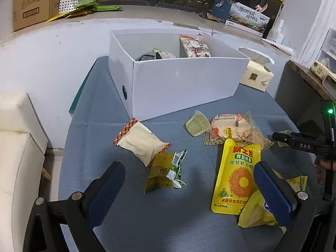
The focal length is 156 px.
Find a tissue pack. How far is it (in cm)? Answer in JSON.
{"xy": [258, 75], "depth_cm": 45.5}
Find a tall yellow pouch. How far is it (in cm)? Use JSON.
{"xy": [235, 175], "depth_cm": 21.4}
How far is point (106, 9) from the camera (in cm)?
43.5
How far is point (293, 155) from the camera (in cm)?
30.6
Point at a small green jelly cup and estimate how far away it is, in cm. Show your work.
Position in the image: (197, 124)
Opposite edges: (190, 118), (205, 132)
Size in the image = sqrt((205 - 190)^2 + (132 - 118)^2) = 21 px
Actual size ≈ 3.6 cm
Depth = focal length * actual size / size in the image = 156 * 3.6 / 21 = 26.7 cm
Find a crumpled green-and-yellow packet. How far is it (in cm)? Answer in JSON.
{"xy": [165, 171], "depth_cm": 18.0}
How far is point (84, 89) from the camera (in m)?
0.293
